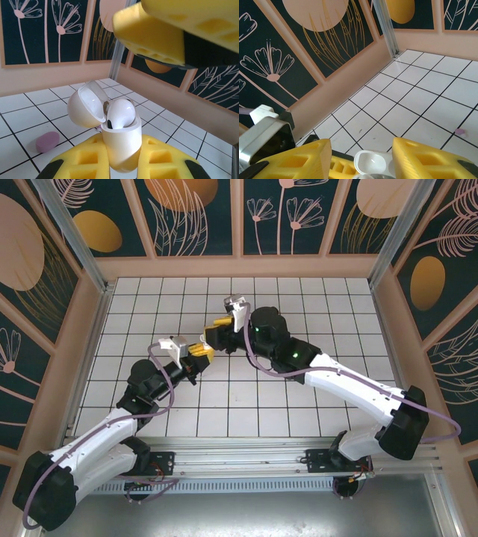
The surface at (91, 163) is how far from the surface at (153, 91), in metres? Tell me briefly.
The surface at (153, 91) and the surface at (91, 163) sit about 0.79 m from each other.
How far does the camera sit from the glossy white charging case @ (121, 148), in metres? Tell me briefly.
In this image, the depth of the glossy white charging case @ (121, 148) is roughly 0.07 m.
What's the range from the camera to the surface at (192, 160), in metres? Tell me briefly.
The z-distance from the camera to the surface at (192, 160) is 0.06 m.
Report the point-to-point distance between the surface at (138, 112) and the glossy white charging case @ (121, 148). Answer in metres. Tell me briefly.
The surface at (138, 112) and the glossy white charging case @ (121, 148) are 0.59 m apart.
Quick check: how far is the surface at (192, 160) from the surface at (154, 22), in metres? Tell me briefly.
The 3D distance between the surface at (192, 160) and the surface at (154, 22) comes to 0.09 m.
